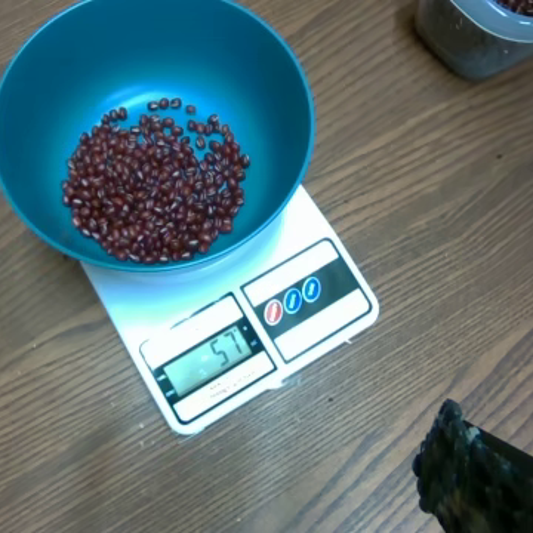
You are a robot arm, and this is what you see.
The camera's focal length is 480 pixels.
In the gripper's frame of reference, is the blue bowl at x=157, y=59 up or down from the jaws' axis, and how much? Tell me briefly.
Shift 5.6 cm up to line up.
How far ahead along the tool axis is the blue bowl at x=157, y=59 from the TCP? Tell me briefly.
Estimated 25.9 cm.
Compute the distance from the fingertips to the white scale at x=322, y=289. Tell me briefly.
I'd put it at 22.5 cm.
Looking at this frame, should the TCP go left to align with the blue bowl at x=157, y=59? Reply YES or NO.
YES
